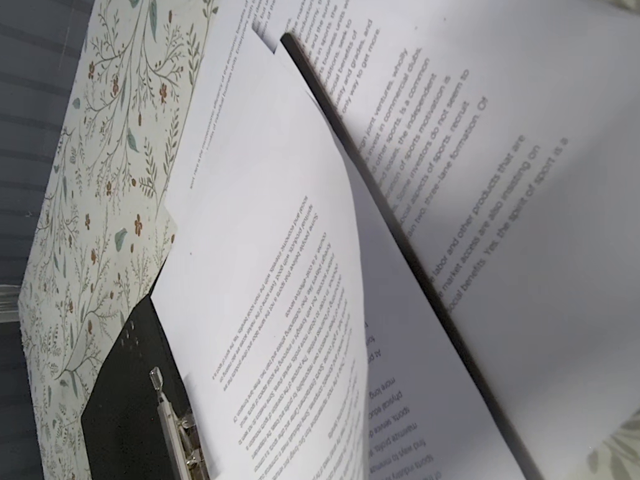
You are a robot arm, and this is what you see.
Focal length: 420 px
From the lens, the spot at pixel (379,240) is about 18 cm away.
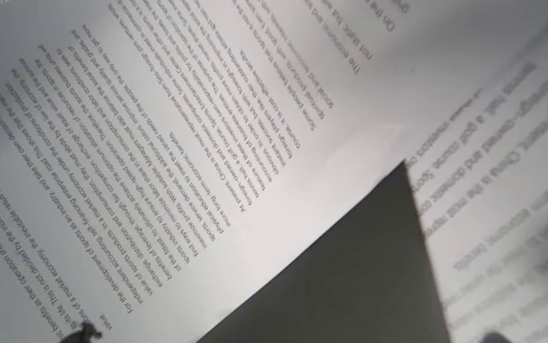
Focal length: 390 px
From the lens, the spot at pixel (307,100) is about 16 cm away.
